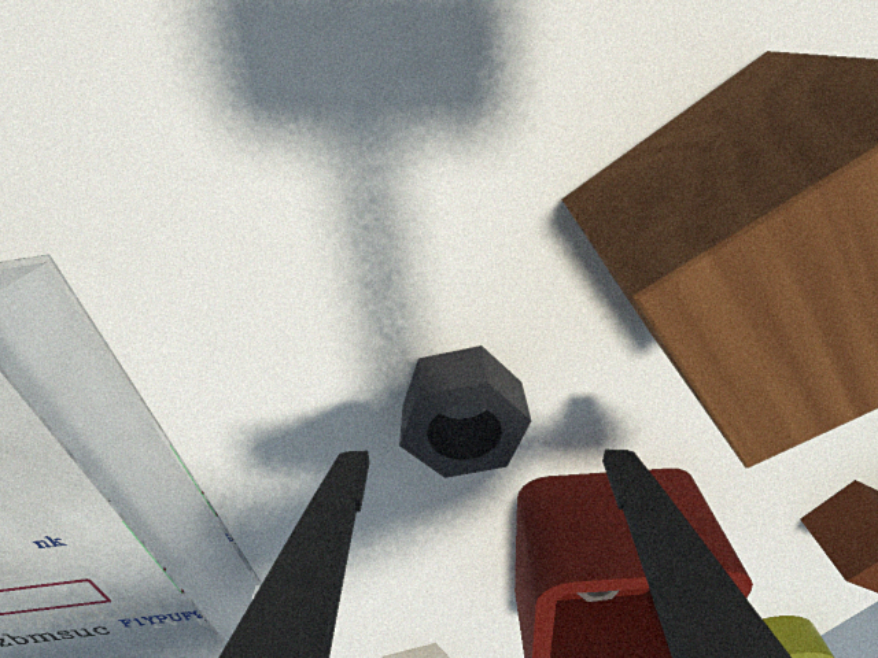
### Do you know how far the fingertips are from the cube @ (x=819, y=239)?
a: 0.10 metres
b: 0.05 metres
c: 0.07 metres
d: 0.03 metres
a

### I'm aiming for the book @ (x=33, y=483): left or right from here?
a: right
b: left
b

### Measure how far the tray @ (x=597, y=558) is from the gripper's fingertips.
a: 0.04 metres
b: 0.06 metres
b

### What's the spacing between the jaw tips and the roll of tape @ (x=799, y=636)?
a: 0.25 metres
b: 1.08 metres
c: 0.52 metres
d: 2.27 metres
a

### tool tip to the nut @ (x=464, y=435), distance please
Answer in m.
0.03 metres

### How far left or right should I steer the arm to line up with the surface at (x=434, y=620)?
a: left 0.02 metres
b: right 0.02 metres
a

